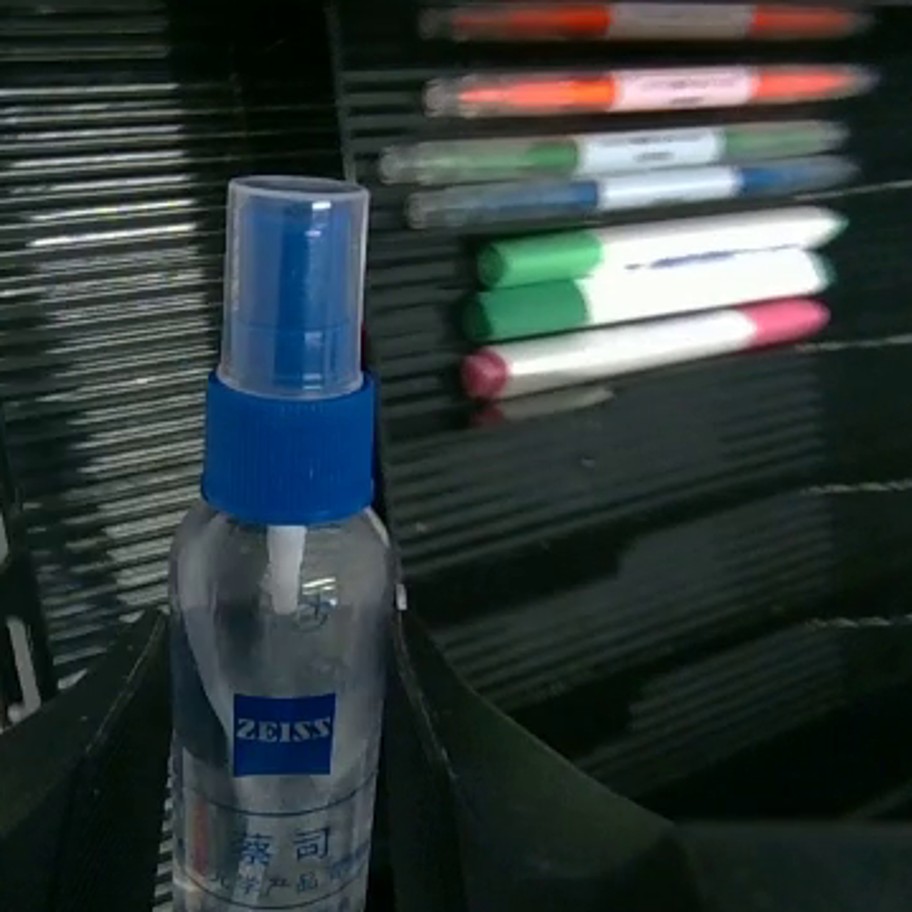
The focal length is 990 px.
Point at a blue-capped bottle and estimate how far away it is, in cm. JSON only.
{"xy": [278, 565], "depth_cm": 12.5}
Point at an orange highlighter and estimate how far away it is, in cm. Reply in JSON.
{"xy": [476, 95], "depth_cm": 23.1}
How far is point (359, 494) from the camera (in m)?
0.129
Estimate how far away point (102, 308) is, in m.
0.204
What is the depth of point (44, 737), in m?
0.098
